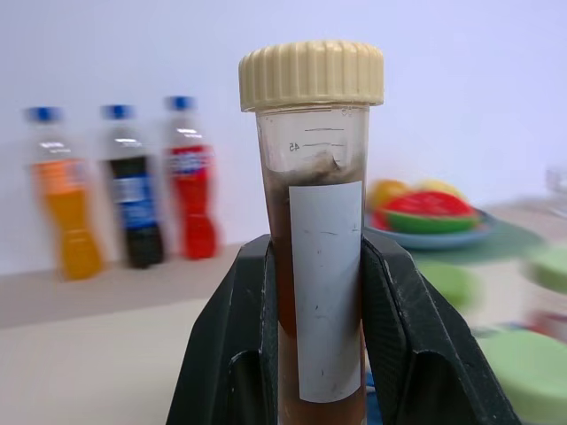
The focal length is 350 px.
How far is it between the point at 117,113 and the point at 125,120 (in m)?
0.017

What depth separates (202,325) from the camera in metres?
0.065

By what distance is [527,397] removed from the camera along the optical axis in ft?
0.345

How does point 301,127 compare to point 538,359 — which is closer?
point 301,127

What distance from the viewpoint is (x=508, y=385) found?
0.109m

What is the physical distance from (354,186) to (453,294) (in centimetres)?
11.2

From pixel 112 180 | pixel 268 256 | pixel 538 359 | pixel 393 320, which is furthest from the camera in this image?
pixel 112 180

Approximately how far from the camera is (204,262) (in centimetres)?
53.4

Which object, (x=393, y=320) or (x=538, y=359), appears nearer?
(x=393, y=320)

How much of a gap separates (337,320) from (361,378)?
25 millimetres

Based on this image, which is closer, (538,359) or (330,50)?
(330,50)

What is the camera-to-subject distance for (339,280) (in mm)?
83

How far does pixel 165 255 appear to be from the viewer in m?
0.553

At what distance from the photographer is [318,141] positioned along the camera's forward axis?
7.6cm

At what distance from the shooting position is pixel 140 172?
19.79 inches

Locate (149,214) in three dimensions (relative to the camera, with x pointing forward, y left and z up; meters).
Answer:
(0.520, 0.199, -0.001)

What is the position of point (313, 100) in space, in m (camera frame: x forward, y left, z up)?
(0.072, -0.006, 0.023)

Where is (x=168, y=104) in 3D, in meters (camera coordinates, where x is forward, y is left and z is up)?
(0.519, 0.170, 0.164)

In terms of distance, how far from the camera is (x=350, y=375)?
92 millimetres

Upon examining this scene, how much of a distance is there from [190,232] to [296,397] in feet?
1.546

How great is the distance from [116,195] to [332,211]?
1.608ft

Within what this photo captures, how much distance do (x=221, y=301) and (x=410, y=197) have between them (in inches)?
20.36

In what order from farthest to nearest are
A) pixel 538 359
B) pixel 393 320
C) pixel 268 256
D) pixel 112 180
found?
pixel 112 180 → pixel 538 359 → pixel 268 256 → pixel 393 320
